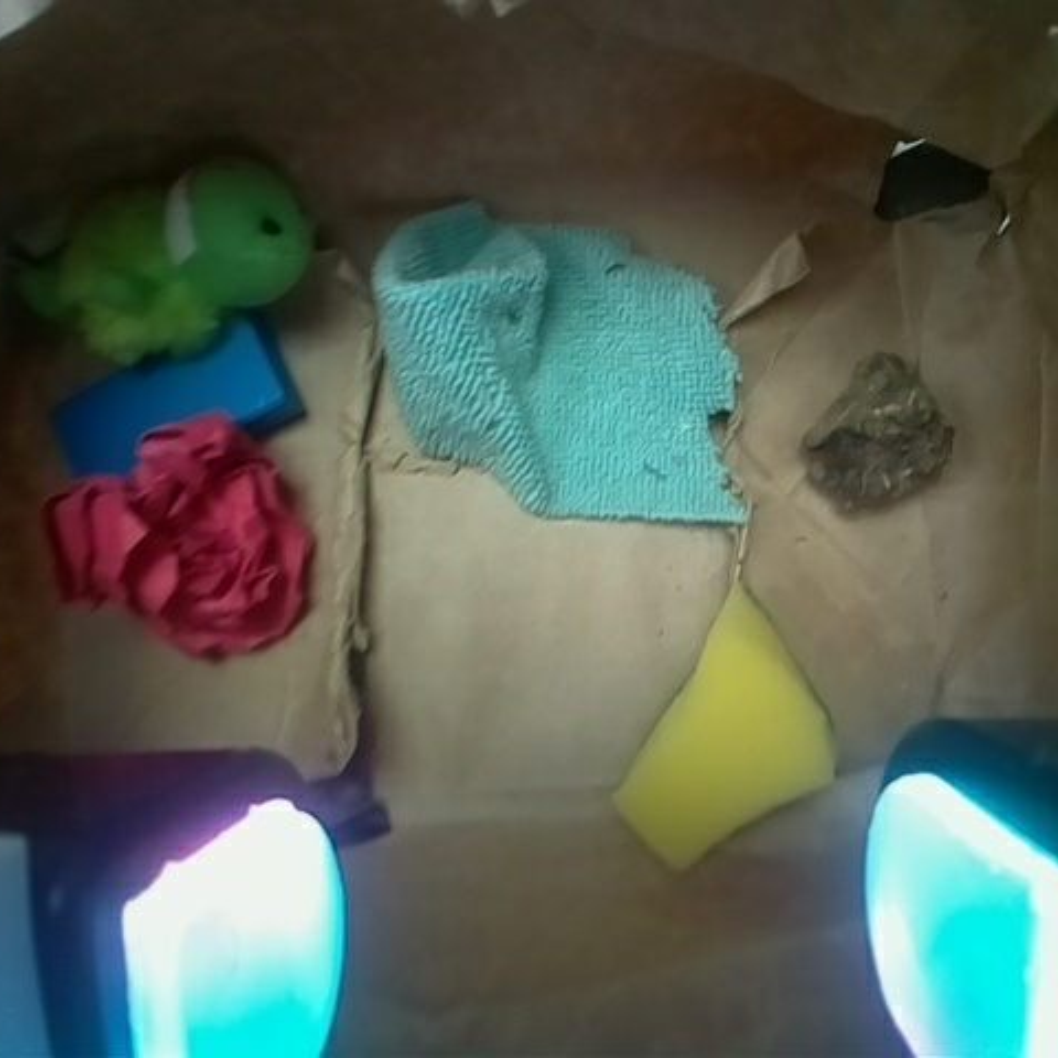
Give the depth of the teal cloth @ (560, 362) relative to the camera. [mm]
~204 mm
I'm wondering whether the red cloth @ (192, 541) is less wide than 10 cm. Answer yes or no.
Yes
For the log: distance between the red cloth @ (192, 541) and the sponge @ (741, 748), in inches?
~5.4 in
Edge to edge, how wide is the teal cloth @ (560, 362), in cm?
~8.9 cm
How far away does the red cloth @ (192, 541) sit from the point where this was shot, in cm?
~17.0 cm
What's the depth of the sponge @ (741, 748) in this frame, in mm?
~168 mm
